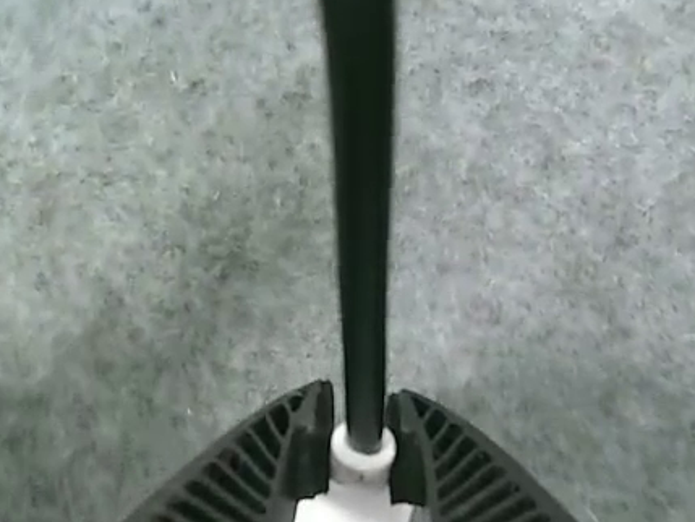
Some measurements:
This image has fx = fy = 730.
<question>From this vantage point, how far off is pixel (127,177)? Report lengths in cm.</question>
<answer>20.9 cm.</answer>
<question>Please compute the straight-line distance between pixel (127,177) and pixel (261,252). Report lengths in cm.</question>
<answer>4.5 cm.</answer>
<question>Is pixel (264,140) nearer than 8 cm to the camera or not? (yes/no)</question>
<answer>No.</answer>
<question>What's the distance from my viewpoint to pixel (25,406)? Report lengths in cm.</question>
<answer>19.3 cm.</answer>
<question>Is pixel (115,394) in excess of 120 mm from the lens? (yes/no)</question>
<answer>Yes.</answer>
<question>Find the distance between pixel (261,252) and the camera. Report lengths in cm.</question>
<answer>19.6 cm.</answer>
